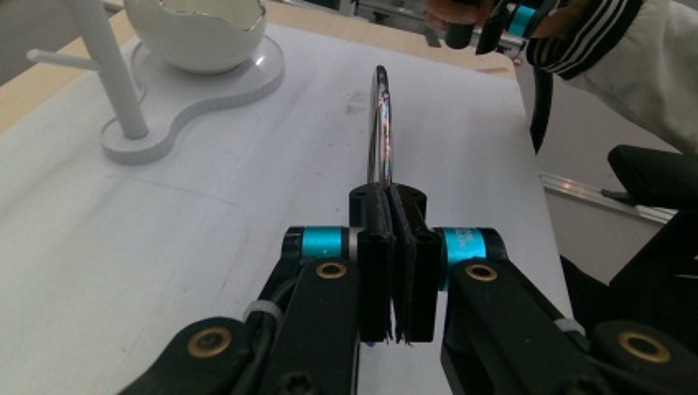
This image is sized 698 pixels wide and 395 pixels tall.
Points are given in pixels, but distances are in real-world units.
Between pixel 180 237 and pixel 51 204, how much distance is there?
106 mm

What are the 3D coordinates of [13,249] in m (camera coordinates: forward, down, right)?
(0.251, 0.037, -0.237)

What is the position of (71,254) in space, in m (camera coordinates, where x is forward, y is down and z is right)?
(0.254, 0.041, -0.199)

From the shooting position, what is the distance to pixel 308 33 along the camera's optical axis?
50.7 centimetres

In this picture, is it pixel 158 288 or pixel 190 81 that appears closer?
pixel 158 288

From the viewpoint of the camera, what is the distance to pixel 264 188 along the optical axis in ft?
1.042

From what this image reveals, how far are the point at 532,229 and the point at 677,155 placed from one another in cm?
25.5

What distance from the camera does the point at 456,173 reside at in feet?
1.200

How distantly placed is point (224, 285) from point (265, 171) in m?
0.115

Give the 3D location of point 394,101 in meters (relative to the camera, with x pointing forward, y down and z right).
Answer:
(0.432, -0.117, 0.054)

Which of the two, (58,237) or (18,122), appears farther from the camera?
(18,122)

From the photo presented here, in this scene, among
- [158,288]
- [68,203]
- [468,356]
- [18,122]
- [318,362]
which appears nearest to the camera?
[318,362]

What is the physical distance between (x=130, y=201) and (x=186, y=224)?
5.2cm

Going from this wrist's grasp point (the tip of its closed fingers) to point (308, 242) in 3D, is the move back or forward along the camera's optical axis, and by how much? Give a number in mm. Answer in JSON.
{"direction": "back", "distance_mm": 32}

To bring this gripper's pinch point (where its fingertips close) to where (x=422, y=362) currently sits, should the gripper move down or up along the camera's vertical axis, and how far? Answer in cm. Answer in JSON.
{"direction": "down", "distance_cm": 10.4}

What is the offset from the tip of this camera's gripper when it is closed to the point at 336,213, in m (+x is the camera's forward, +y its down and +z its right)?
(0.197, 0.006, -0.020)

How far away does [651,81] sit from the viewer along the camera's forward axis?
31.4cm

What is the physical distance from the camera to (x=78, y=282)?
0.242 m

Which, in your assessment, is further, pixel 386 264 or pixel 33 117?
pixel 33 117

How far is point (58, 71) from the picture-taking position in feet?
1.293

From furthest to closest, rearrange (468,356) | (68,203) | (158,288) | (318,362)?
(68,203), (158,288), (468,356), (318,362)

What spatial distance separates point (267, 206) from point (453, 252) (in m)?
0.246

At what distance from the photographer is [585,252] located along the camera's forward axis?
1.296 metres

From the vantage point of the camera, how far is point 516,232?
0.326m

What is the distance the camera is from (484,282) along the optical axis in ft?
0.220

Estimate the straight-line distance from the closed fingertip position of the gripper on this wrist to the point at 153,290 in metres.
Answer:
0.205

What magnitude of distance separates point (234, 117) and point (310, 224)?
0.506ft
